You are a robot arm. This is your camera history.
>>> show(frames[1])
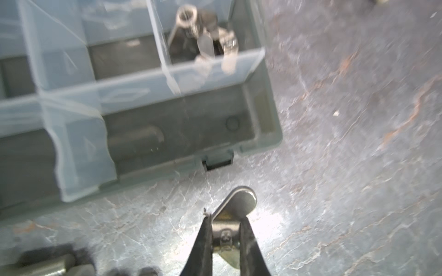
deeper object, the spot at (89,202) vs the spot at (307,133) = the spot at (307,133)
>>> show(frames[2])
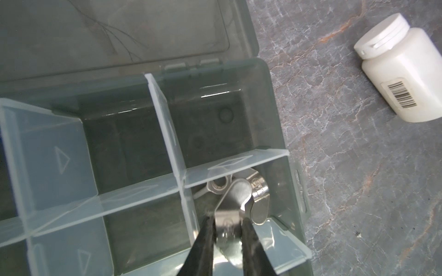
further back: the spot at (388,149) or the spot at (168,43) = the spot at (388,149)
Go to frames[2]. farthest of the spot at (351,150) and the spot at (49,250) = the spot at (351,150)
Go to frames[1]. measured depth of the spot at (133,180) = 0.147 m
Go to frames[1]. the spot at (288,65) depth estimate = 0.177 m
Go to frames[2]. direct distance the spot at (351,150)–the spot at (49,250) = 0.266 m
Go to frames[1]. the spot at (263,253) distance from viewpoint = 0.164 m
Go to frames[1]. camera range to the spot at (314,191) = 0.174 m
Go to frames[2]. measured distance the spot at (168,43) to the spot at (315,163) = 0.188 m
